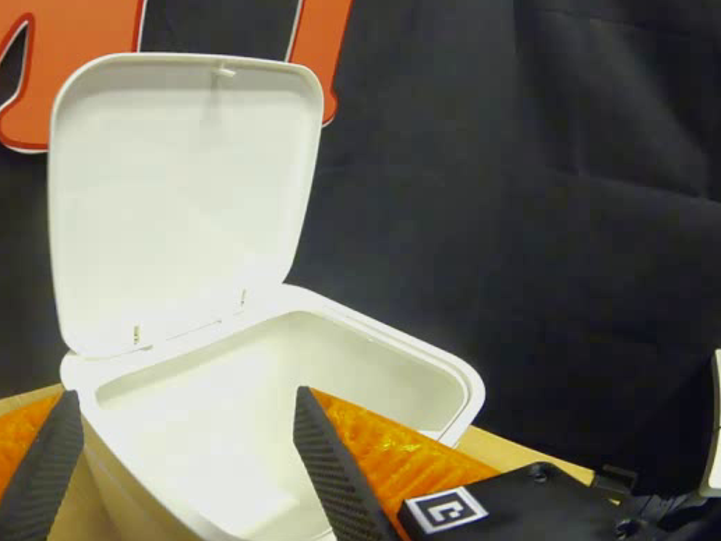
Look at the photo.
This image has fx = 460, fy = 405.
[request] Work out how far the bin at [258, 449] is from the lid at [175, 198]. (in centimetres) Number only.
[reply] 30.6
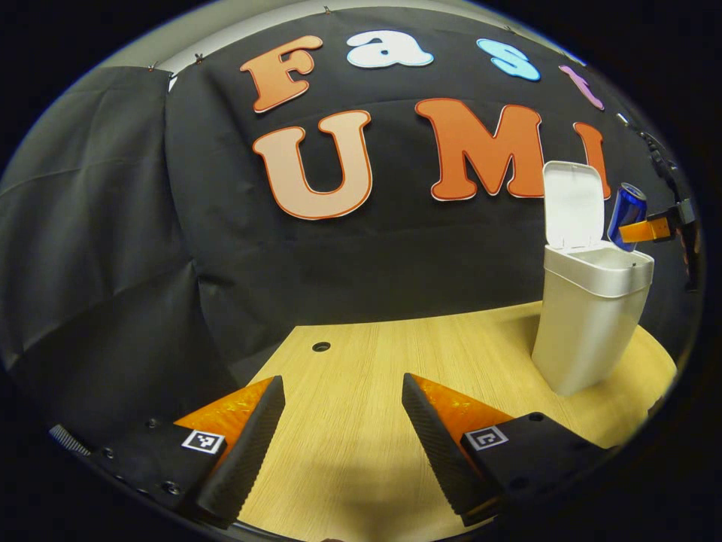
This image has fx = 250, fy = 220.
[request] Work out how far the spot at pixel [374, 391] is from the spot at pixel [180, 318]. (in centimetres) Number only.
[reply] 56.9
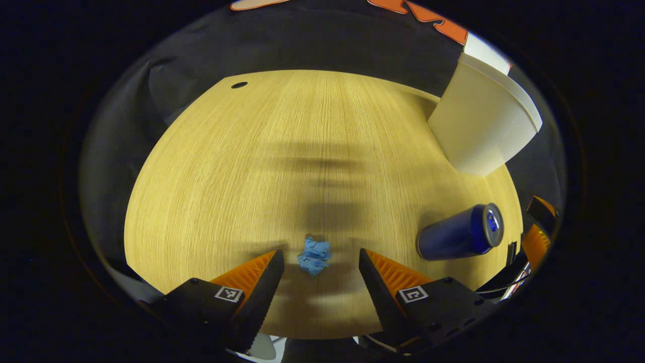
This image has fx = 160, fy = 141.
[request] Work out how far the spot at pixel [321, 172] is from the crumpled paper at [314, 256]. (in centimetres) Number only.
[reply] 12.9
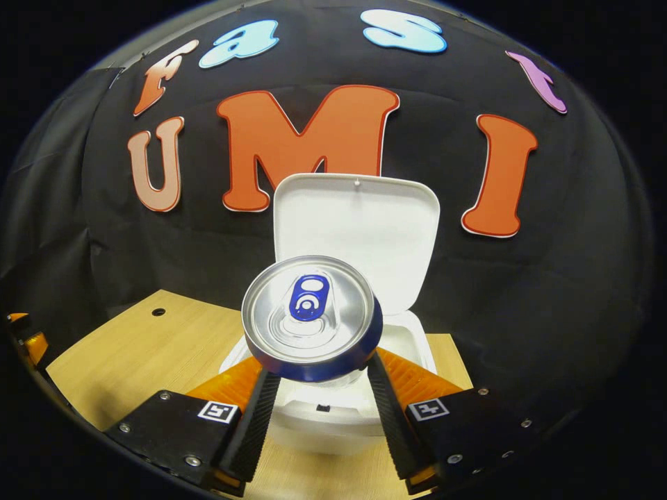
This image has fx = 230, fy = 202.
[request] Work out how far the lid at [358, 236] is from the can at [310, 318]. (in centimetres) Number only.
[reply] 16.2
